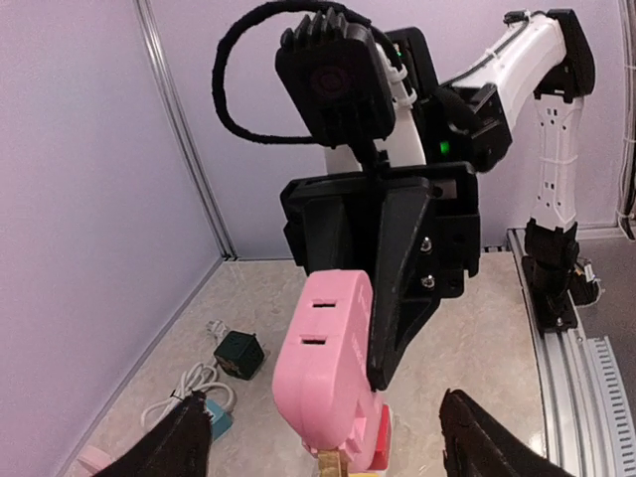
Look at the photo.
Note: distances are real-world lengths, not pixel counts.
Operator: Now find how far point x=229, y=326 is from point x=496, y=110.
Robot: 0.604 m
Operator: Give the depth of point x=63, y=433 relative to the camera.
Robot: 0.447 m
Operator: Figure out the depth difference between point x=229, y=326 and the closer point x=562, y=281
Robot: 0.192 m
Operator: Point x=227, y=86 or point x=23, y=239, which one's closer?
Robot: Point x=23, y=239
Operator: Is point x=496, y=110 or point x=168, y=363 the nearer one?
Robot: Point x=496, y=110
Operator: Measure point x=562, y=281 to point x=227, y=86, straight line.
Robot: 0.783 m
